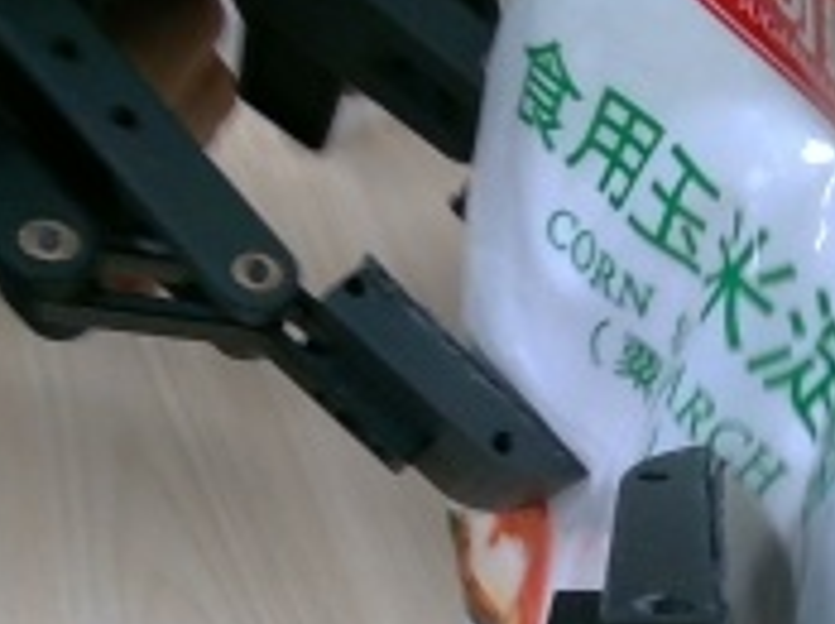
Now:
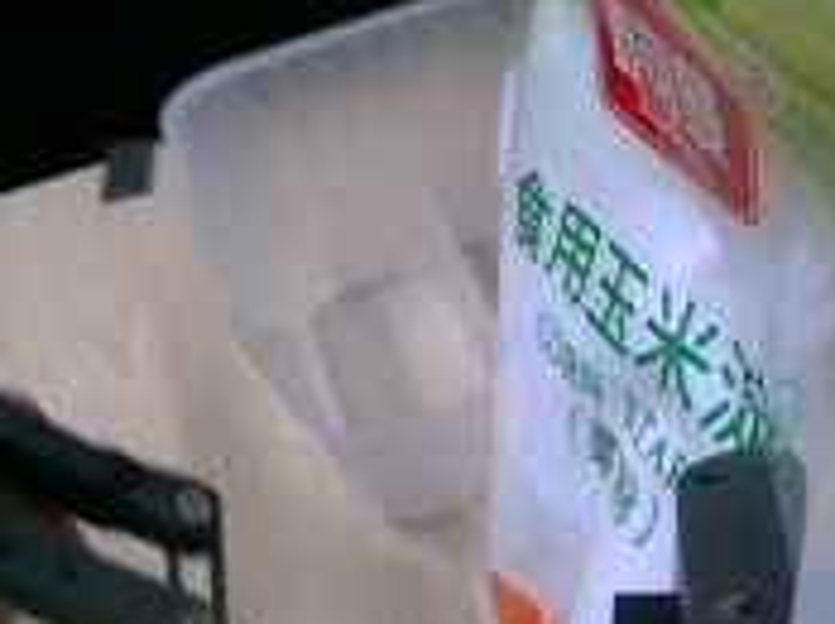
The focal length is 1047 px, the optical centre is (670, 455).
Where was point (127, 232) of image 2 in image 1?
out of view
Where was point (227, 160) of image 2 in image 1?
out of view
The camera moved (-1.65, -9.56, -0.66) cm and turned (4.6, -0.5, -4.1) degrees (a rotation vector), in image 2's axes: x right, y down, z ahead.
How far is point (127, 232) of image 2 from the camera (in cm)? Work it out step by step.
Same point in image 1: out of view, so can't triangulate
Depth ≈ 44.5 cm
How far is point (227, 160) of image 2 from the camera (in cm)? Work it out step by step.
Same point in image 1: out of view, so can't triangulate
Depth ≈ 34.3 cm
